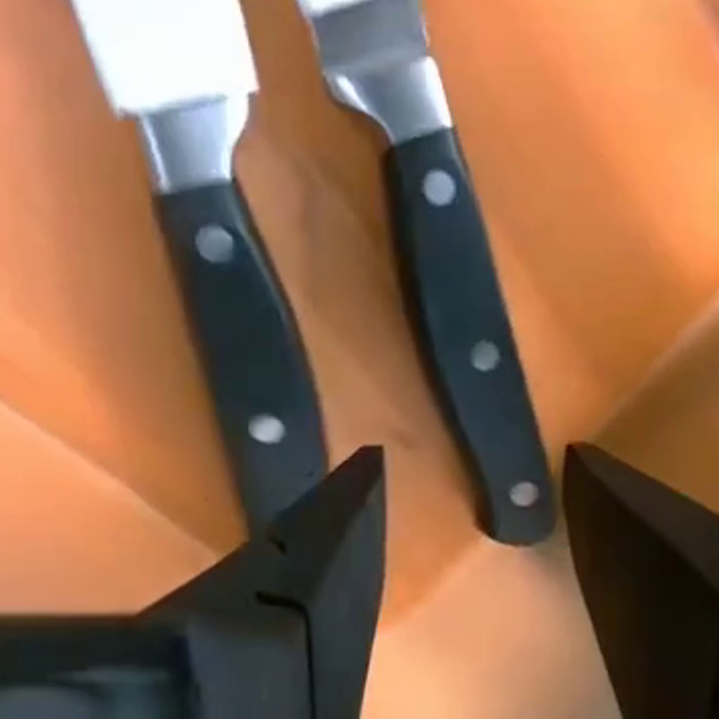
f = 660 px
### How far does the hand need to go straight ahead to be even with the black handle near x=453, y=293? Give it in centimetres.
roughly 3.7 centimetres

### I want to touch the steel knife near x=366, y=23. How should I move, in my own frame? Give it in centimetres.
left 2.1 centimetres, up 7.1 centimetres, forward 3.8 centimetres

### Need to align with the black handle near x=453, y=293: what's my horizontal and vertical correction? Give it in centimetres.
left 0.4 centimetres, up 2.0 centimetres

